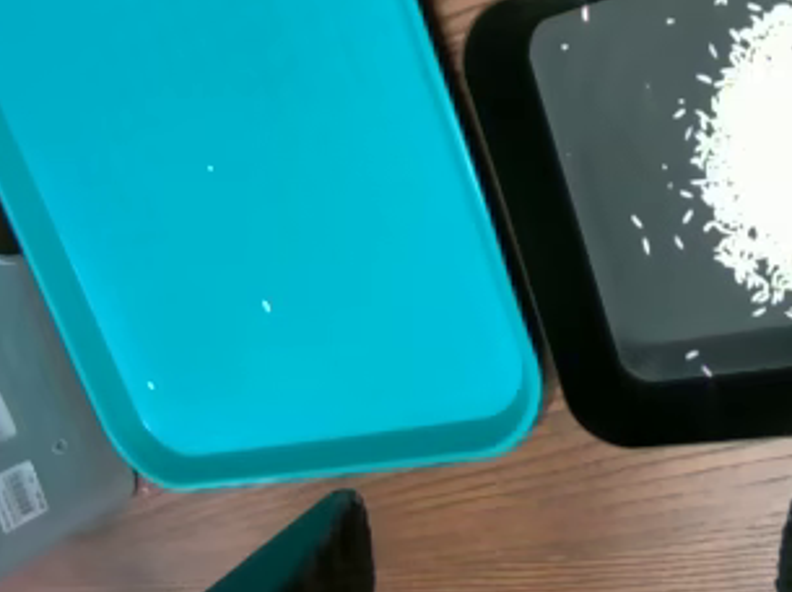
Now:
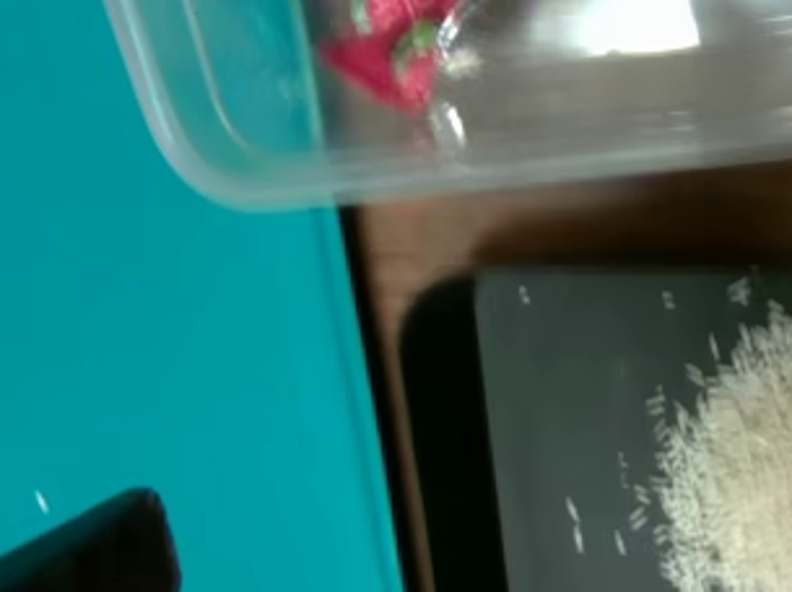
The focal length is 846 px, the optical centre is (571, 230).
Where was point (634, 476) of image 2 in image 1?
[676, 178]
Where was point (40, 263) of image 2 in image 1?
[238, 116]
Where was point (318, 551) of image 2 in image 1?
[458, 303]
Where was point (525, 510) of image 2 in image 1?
[600, 227]
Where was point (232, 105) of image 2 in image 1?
out of view
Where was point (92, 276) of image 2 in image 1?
[272, 116]
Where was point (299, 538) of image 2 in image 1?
[444, 295]
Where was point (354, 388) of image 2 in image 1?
[459, 156]
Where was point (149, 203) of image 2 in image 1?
[300, 48]
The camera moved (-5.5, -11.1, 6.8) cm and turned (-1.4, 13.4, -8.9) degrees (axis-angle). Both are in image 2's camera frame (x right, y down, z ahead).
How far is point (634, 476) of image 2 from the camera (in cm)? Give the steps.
In image 1: (676, 178)
Lens distortion: small
Corrected for the turn = (676, 178) rotated by (1.4, -13.4, 8.9) degrees = (486, 159)
Disparity in y = 159 − 476 = -317 px
Pixels from centre = 159 − 230 = -71 px
Depth = (focal length × move down − pixels from centre × move ahead) ÷ disparity = (846 × (-11.1) − (-71) × 6.8) ÷ (-317) = (-9390.6 − (-482.8)) ÷ (-317) = -8907.8 ÷ (-317) = 28.1 cm
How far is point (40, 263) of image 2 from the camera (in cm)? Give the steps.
In image 1: (238, 116)
Lens distortion: small
Corrected for the turn = (238, 116) rotated by (1.4, -13.4, 8.9) degrees = (8, 5)
Disparity in y = 5 − 263 = -258 px
Pixels from centre = 5 − 230 = -225 px
Depth = (focal length × move down − pixels from centre × move ahead) ÷ disparity = (846 × (-11.1) − (-225) × 6.8) ÷ (-258) = (-9390.6 − (-1530)) ÷ (-258) = -7860.6 ÷ (-258) = 30.5 cm
